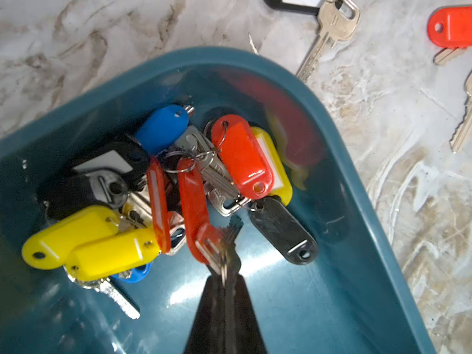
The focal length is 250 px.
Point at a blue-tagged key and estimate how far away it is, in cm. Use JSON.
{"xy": [164, 127], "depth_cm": 12.0}
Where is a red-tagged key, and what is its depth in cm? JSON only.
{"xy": [244, 159], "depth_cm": 12.0}
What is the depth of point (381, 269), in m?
0.093
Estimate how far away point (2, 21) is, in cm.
13.4
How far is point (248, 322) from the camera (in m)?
0.068
